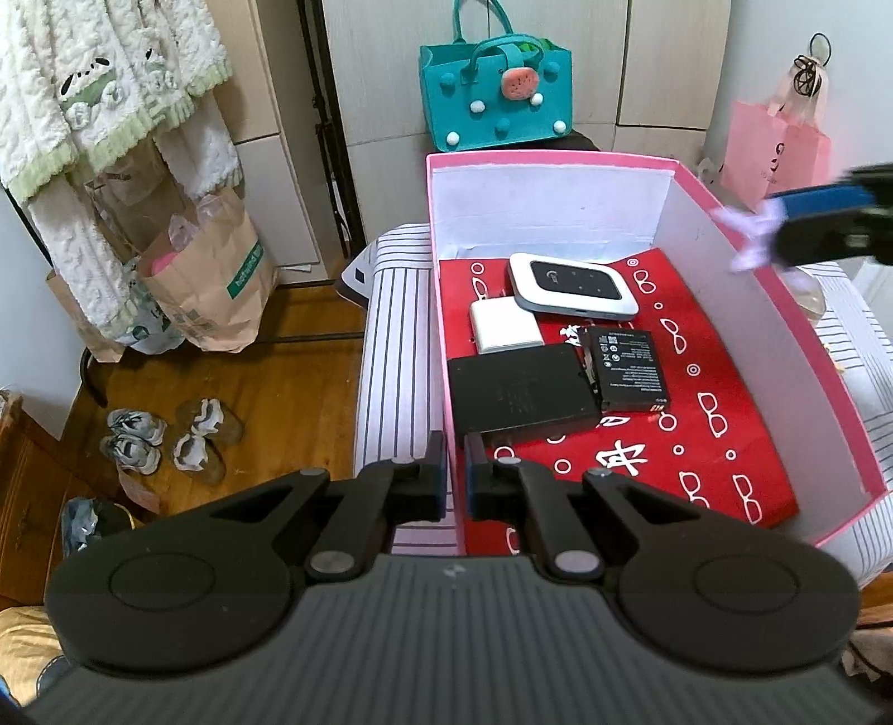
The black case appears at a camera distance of 0.252 m.
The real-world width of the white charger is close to 0.044 m.
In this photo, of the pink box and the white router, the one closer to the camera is the pink box.
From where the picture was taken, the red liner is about 0.226 m away.
